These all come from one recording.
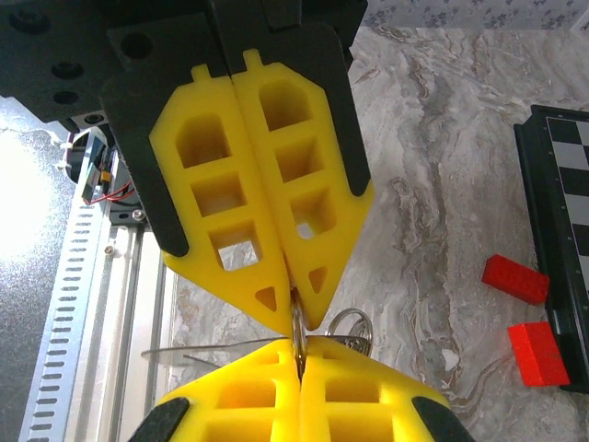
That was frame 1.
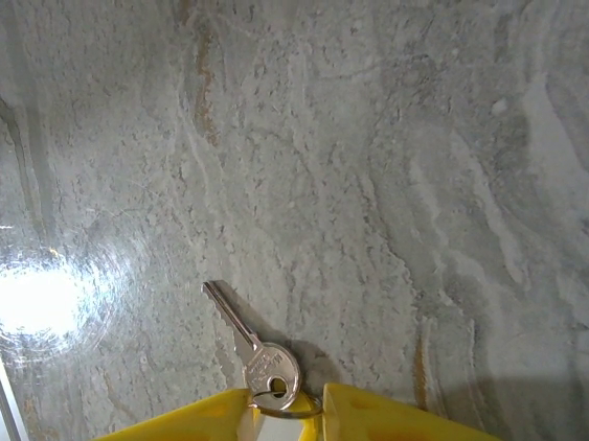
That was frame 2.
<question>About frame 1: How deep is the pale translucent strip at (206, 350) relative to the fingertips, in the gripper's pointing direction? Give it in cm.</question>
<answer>The gripper's remaining advance to be level with the pale translucent strip at (206, 350) is 20.6 cm.</answer>
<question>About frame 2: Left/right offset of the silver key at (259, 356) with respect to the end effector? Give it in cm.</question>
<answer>The lateral shift required before the jaws line up with the silver key at (259, 356) is 0.7 cm left.</answer>
